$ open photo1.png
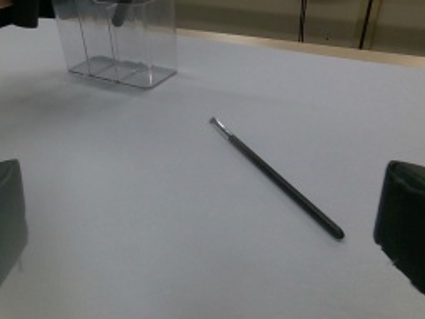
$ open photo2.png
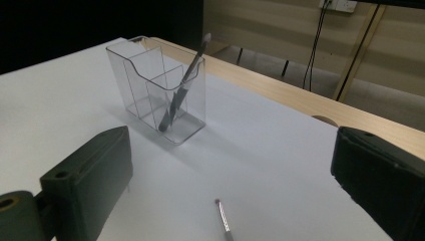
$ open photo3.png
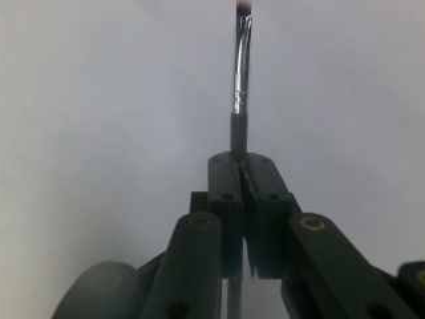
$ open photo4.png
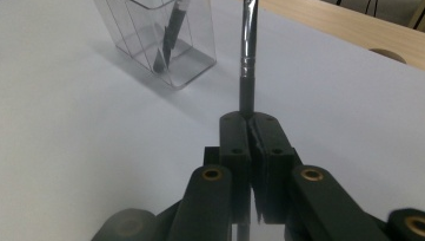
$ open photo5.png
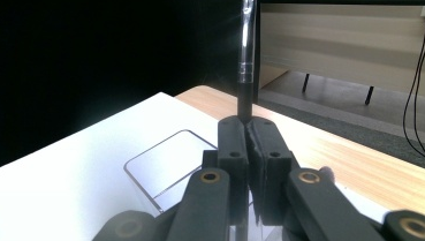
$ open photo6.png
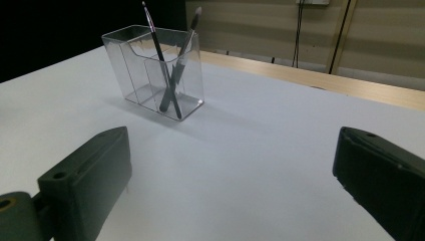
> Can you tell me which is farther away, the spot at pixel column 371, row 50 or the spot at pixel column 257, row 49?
The spot at pixel column 257, row 49.
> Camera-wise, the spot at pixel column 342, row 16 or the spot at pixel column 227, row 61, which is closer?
The spot at pixel column 227, row 61.
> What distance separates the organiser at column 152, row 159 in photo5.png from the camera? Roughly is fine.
~19cm.
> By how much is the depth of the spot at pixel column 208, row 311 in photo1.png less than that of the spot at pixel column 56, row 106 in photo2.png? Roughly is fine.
18cm.
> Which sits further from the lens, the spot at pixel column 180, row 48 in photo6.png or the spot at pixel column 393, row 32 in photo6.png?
The spot at pixel column 393, row 32 in photo6.png.
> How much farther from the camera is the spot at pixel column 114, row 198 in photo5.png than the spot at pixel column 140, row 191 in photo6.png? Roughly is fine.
9cm.
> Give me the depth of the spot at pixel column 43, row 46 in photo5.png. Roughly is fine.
~62cm.
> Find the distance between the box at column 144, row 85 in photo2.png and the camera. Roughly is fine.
~26cm.
